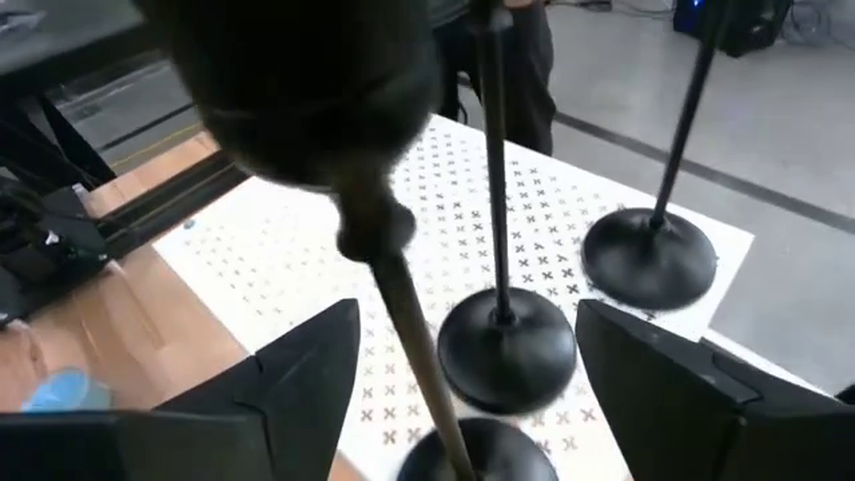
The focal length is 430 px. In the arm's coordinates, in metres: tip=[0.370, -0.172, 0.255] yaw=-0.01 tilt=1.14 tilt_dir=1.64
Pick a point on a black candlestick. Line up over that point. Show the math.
Black candlestick: at (648, 254)
Where the gripper would land: (503, 447)
Offset right in the image ≈ 0.084 m
Offset up in the image ≈ 0.088 m
Image right, in the arm's axes = (cos(yaw), sin(yaw)) = (cos(-0.01), sin(-0.01)) = (1.000, -0.010)
Image up, in the arm's axes = (-sin(yaw), cos(yaw)) = (0.010, 1.000)
Move = offset right * image right + offset up * image up = 0.084 * (1.000, -0.010) + 0.088 * (0.010, 1.000) = (0.085, 0.087) m
Target = tip + move = (0.370, -0.172) + (0.085, 0.087) = (0.455, -0.085) m
Distance to move = sqrt(0.085^2 + 0.087^2) = 0.122 m
Lined up before moving (within 0.02 m)? 0.122 >= 0.02, so no
